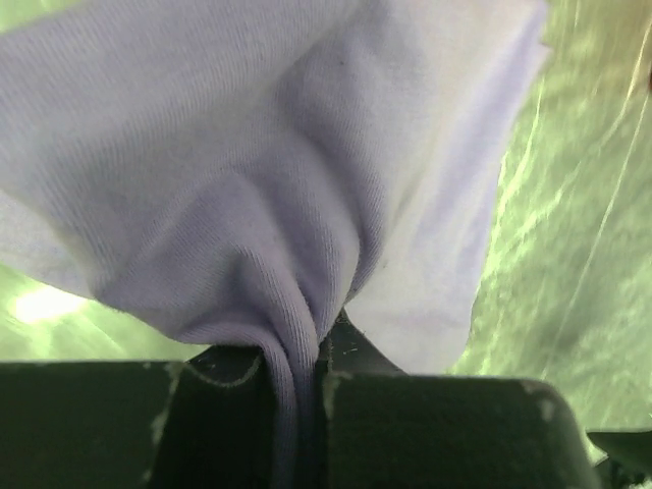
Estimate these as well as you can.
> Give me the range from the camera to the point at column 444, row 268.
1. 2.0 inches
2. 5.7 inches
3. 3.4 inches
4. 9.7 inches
4
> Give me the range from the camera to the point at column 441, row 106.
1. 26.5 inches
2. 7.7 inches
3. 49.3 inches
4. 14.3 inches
2
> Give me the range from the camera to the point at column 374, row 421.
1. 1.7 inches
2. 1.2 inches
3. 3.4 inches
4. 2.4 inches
2
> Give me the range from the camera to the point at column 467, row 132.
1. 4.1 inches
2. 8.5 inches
2
